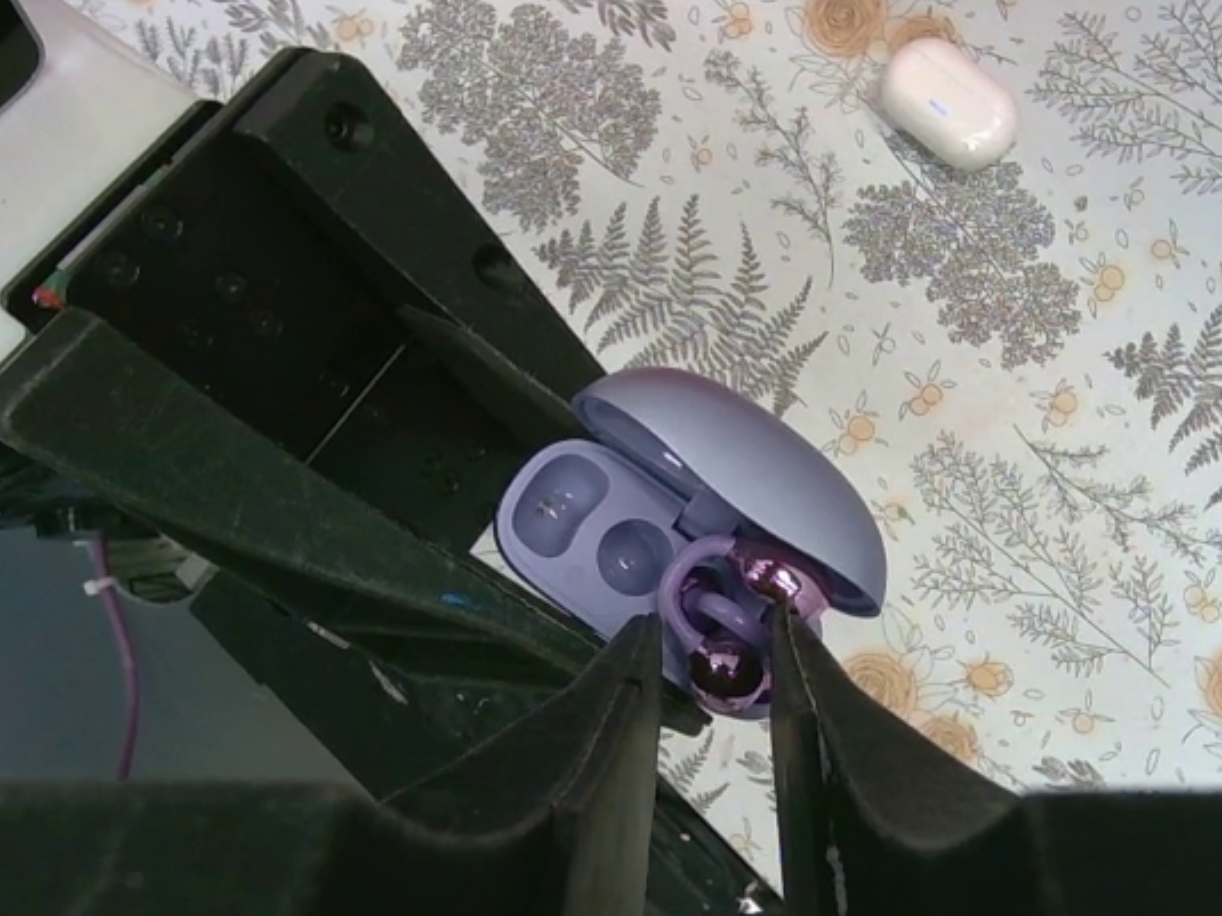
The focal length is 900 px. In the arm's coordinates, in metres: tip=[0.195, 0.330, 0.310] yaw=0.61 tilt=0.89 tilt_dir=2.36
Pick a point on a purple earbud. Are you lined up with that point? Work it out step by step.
Purple earbud: at (732, 645)
Spot straight below the gripper: (721, 628)
Offset right in the picture ~ 0.001 m
Offset up in the picture ~ -0.003 m
Picture right, in the arm's axes = (cos(yaw), sin(yaw)) = (cos(0.61), sin(0.61)) = (0.820, 0.573)
Picture up, in the arm's axes = (-sin(yaw), cos(yaw)) = (-0.573, 0.820)
Move = offset right * picture right + offset up * picture up = 0.001 * (0.820, 0.573) + (-0.003) * (-0.573, 0.820) = (0.003, -0.002) m
Goal = tip + move = (0.195, 0.330) + (0.003, -0.002) = (0.198, 0.328) m
Length of the move = sqrt(0.003**2 + (-0.002)**2) = 0.004 m
Lined up (within 0.02 m)? 0.004 < 0.02, so yes
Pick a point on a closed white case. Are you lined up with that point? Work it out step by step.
Closed white case: at (946, 103)
Spot straight below the gripper: (721, 628)
Offset right in the picture ~ 0.043 m
Offset up in the picture ~ 0.203 m
Picture right, in the arm's axes = (cos(yaw), sin(yaw)) = (cos(0.61), sin(0.61)) = (0.820, 0.573)
Picture up, in the arm's axes = (-sin(yaw), cos(yaw)) = (-0.573, 0.820)
Move = offset right * picture right + offset up * picture up = 0.043 * (0.820, 0.573) + 0.203 * (-0.573, 0.820) = (-0.081, 0.191) m
Goal = tip + move = (0.195, 0.330) + (-0.081, 0.191) = (0.114, 0.521) m
Length of the move = sqrt((-0.081)**2 + 0.191**2) = 0.207 m
Lined up (within 0.02 m)? 0.207 >= 0.02, so no
